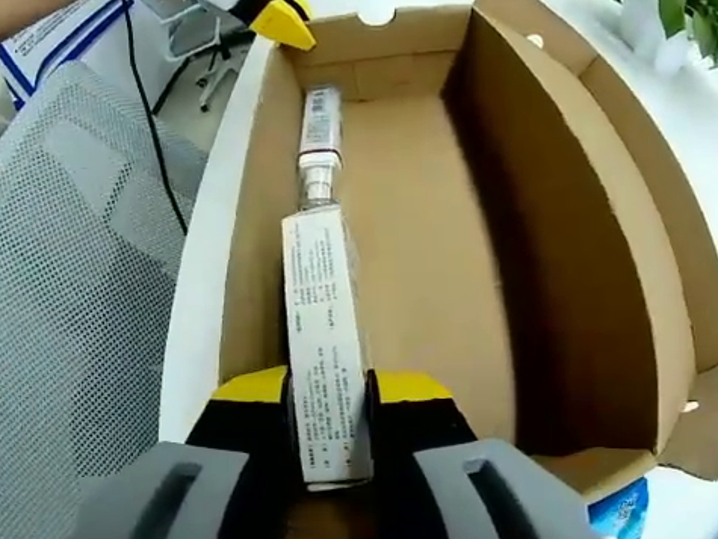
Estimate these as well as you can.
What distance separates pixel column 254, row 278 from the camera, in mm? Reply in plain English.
Pixel column 254, row 278 sits 132 millimetres from the camera.
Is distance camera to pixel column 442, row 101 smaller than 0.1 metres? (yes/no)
No
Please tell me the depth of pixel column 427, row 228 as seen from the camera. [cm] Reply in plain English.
In camera coordinates, pixel column 427, row 228 has a depth of 20.0 centimetres.
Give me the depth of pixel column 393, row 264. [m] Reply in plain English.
The camera is separated from pixel column 393, row 264 by 0.195 metres.
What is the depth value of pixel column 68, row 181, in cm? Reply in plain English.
Pixel column 68, row 181 appears at a camera distance of 15.5 centimetres.
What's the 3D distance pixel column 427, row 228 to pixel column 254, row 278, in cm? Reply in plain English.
Straight-line distance, pixel column 427, row 228 to pixel column 254, row 278: 11.6 centimetres.
